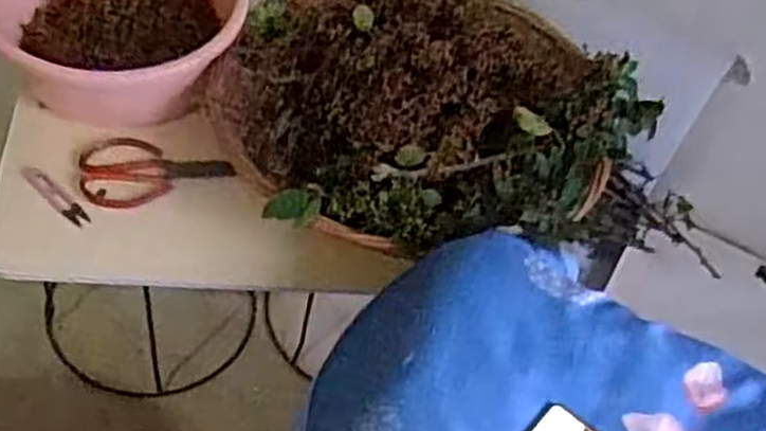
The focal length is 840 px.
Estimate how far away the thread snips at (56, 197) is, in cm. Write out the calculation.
Opposite edges: (25, 167), (87, 225)
Physical size ≈ 10.0 cm
Apparent size = sqrt((87 - 25)^2 + (225 - 167)^2) = 85 px
Distance from the camera = focal length * physical size / apparent size = 840 * 10.0 / 85 = 98.8 cm
